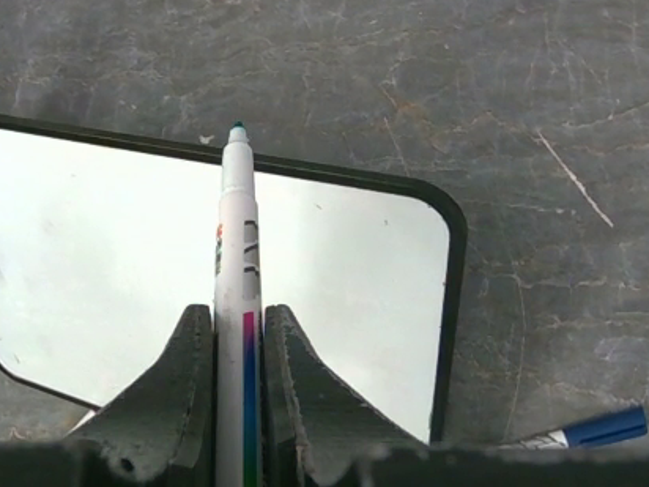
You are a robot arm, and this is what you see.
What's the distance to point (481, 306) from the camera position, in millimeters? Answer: 400 millimeters.
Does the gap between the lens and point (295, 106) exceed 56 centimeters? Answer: No.
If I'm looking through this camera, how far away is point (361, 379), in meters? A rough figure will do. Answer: 0.31 meters.
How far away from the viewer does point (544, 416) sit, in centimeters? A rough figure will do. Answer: 38 centimeters.
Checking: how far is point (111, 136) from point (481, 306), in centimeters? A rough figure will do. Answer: 23 centimeters.
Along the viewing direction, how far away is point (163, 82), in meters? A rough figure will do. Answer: 0.48 meters.
